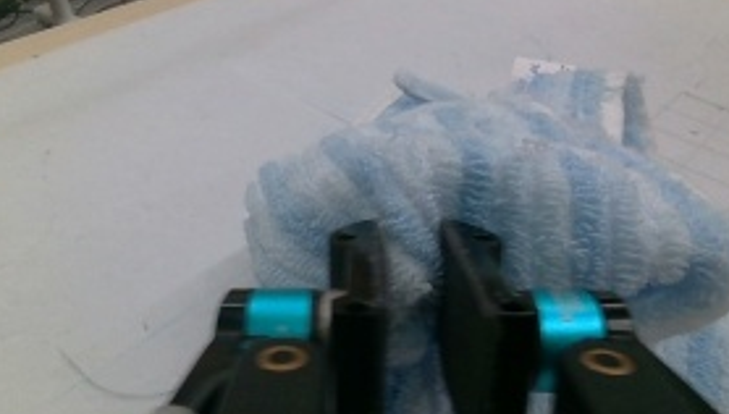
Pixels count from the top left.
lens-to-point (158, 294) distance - 18.1 centimeters
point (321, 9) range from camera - 35.5 centimeters
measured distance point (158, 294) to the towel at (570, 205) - 13.1 centimeters
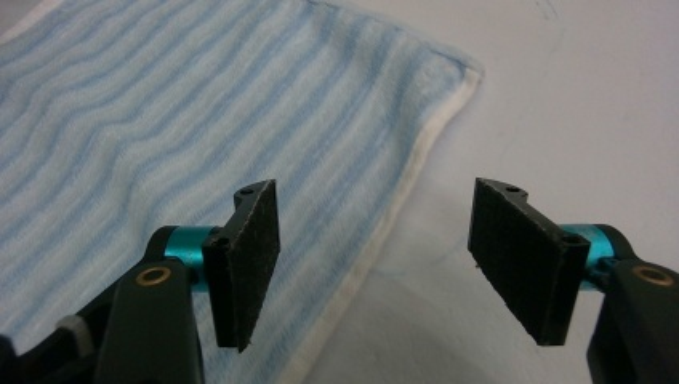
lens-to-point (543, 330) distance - 6.8 centimeters
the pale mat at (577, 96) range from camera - 15.2 centimeters
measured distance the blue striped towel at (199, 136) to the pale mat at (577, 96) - 17.1 centimeters
